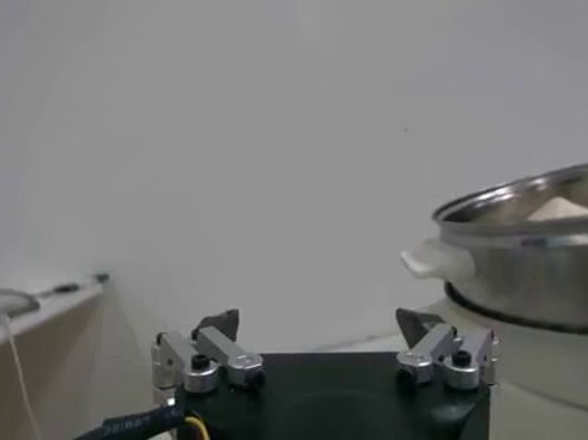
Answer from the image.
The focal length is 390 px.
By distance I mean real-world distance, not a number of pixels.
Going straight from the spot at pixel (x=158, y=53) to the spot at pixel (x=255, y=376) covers 0.619 m.
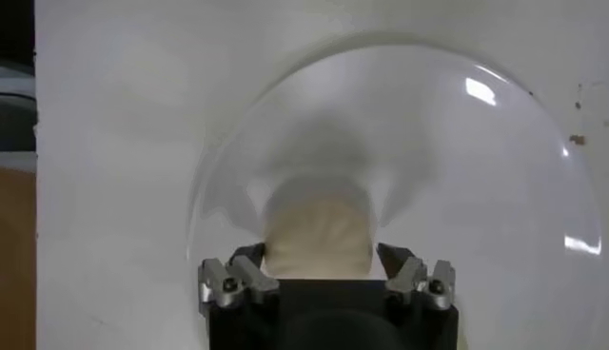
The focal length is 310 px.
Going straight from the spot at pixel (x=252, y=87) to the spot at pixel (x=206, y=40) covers 0.052 m.
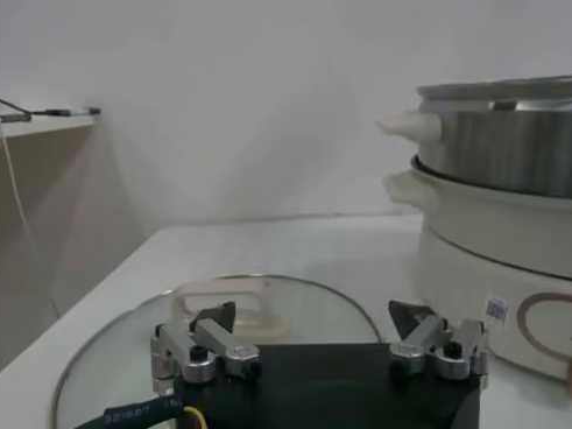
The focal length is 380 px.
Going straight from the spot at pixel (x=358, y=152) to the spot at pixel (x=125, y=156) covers 0.420 m.
